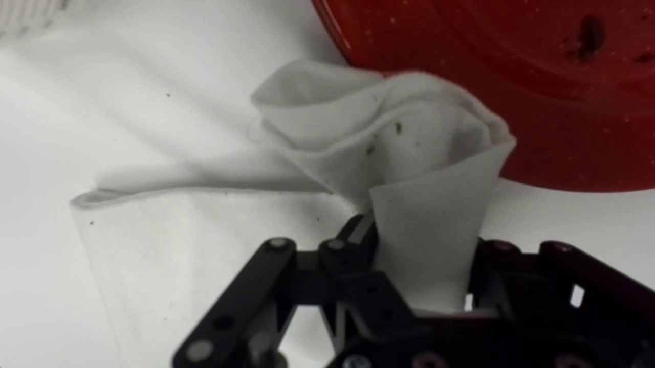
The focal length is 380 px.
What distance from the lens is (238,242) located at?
207 millimetres

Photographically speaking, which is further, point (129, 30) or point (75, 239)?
point (75, 239)

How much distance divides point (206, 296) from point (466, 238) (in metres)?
0.17

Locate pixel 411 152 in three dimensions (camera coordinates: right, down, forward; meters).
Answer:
(0.028, -0.011, 0.126)

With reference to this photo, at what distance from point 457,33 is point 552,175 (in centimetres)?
7.3

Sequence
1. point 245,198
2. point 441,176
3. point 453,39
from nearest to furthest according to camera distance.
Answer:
point 441,176, point 453,39, point 245,198

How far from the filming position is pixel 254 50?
0.17m

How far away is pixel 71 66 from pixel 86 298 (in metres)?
0.15

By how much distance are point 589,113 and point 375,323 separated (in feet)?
0.44

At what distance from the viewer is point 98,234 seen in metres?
0.21

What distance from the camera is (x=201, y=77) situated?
0.17 m

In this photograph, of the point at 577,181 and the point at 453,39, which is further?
the point at 577,181

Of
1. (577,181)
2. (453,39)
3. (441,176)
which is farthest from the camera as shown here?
(577,181)

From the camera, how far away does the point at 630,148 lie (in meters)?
0.16

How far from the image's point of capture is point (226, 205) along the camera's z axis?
199 mm

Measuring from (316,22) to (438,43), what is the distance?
53 mm

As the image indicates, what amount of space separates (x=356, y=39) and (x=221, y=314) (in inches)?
3.90

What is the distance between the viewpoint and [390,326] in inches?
3.26

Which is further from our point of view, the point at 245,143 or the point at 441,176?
the point at 245,143

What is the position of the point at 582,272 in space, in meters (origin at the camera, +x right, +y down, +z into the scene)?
(0.076, 0.026, 0.112)

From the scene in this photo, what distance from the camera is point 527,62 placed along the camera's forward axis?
149mm

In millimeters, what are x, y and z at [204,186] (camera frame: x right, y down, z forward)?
(-66, 0, 198)

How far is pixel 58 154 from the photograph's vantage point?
191 mm
